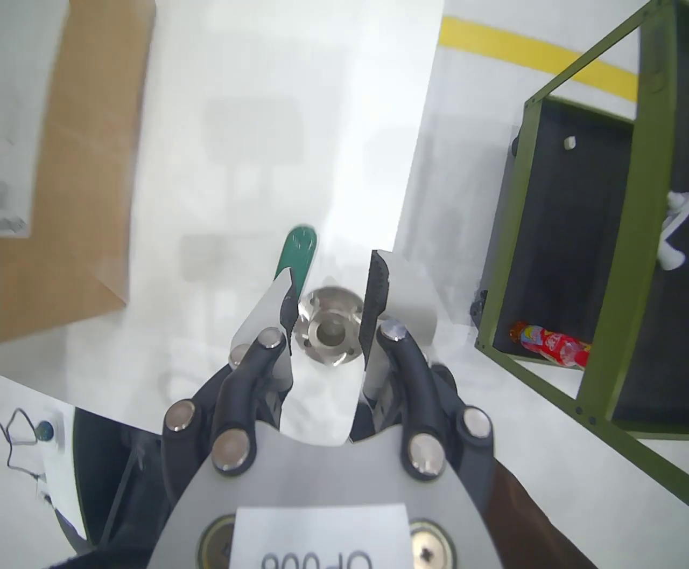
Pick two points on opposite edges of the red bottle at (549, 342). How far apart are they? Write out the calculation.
Physical size ≈ 6.0 cm
Edges: (544, 358), (553, 332)
Size in the image = √((553 − 544)² + (358 − 332)²) = 28 px
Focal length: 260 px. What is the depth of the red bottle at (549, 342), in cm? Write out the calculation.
Distance = focal length × physical size ÷ size in the image = 260 × 6.0 ÷ 28 = 55.7 cm
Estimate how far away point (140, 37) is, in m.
0.16
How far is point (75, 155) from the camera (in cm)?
13.0
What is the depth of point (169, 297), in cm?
19.2
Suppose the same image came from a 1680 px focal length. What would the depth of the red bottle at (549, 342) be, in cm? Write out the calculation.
Distance = focal length × physical size ÷ size in the image = 1680 × 6.0 ÷ 28 = 360.0 cm
